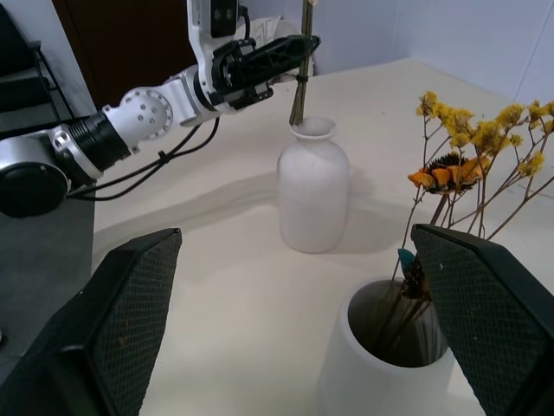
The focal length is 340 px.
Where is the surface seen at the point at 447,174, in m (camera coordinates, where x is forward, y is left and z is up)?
(0.170, -0.088, 0.016)

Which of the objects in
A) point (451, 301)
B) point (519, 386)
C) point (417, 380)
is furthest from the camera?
point (417, 380)

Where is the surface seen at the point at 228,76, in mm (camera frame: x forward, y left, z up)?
(321, 41, 123)

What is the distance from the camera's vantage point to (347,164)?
346 millimetres

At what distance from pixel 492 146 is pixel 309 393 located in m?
0.22

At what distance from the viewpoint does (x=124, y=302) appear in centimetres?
6.4

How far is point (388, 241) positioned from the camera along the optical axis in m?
0.40

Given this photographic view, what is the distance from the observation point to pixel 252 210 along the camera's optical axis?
0.46 m

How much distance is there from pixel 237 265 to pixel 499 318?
1.085 ft

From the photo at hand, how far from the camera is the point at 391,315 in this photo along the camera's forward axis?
202 mm

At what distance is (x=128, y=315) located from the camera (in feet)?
0.22

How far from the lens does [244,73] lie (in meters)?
0.31

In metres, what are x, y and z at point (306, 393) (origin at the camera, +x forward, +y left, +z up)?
(0.270, -0.027, -0.148)

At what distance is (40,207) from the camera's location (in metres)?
0.32

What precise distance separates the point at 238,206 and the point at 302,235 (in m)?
0.12

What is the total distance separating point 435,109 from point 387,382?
13.5 centimetres

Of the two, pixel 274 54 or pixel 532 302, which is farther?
pixel 274 54

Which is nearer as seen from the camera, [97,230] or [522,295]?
[522,295]

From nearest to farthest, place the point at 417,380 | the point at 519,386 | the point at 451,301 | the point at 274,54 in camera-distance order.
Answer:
the point at 519,386 < the point at 451,301 < the point at 417,380 < the point at 274,54

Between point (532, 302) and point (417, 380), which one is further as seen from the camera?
point (417, 380)

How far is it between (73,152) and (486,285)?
1.179 feet

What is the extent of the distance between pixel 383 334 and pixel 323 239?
0.17m

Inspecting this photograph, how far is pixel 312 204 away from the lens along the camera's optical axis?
0.34 meters
